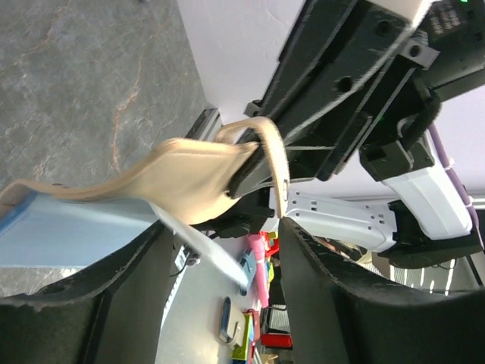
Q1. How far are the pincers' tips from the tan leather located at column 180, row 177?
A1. roughly 0.036 m

